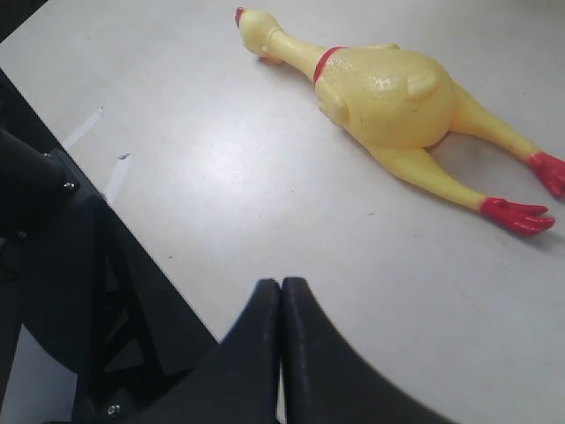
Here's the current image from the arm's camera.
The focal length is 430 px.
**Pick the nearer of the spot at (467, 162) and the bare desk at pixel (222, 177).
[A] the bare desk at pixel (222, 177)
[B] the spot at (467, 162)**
B

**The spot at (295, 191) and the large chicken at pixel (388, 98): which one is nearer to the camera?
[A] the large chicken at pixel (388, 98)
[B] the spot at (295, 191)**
A

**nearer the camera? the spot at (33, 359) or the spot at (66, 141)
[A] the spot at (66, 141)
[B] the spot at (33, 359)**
B

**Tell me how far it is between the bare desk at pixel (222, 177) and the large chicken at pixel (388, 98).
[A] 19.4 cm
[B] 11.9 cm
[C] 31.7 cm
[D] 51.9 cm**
A

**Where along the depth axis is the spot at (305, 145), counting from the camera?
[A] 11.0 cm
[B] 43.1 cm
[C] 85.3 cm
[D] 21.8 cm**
B

